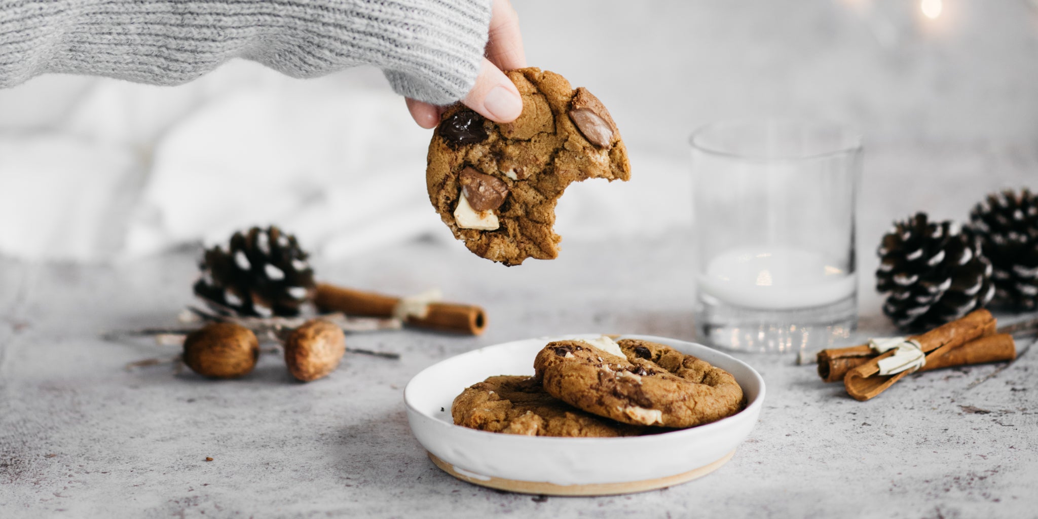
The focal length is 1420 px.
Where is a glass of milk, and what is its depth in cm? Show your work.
Location: (775, 233)
Endpoints: (775, 119), (775, 350)
Size in pixels = 350 - 119 = 231 px
Physical size ≈ 11.9 cm
Depth = focal length × physical size / size in pixels = 1420 × 11.9 / 231 = 73.2 cm
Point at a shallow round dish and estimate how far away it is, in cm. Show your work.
Location: (569, 451)
Endpoints: (410, 423), (743, 439)
Size in pixels = √((743 - 410)² + (439 - 423)²) = 333 px
Physical size ≈ 13.2 cm
Depth = focal length × physical size / size in pixels = 1420 × 13.2 / 333 = 56.3 cm
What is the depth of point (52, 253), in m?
0.967
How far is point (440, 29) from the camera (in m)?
0.595
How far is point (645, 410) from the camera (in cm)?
56.1
